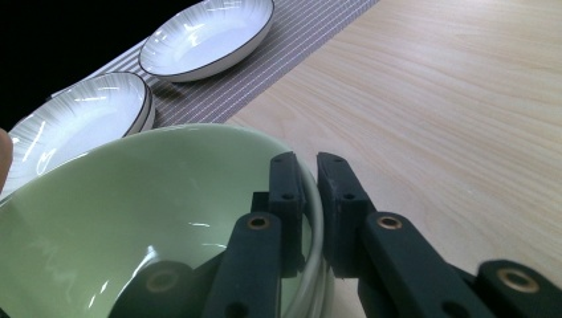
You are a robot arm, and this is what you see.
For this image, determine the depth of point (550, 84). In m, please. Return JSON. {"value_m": 0.206}
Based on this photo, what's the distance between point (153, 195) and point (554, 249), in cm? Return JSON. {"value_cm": 22.1}
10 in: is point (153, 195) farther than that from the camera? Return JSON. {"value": false}
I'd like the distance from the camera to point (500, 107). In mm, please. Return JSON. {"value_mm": 206}
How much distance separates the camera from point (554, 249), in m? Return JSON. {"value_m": 0.147}
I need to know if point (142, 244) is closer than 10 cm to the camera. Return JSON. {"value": false}
